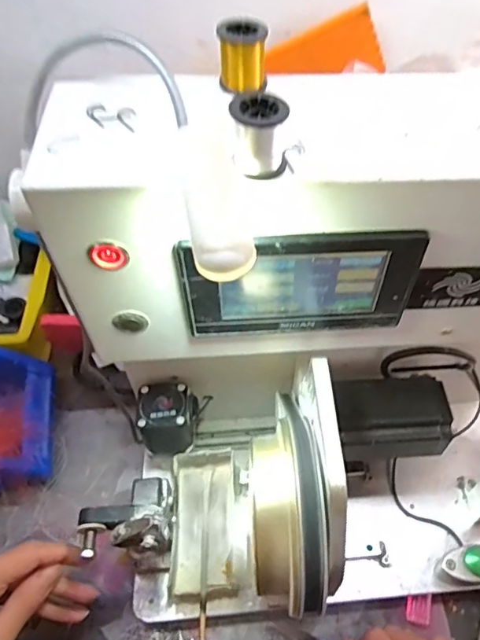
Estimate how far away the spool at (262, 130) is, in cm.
24.3
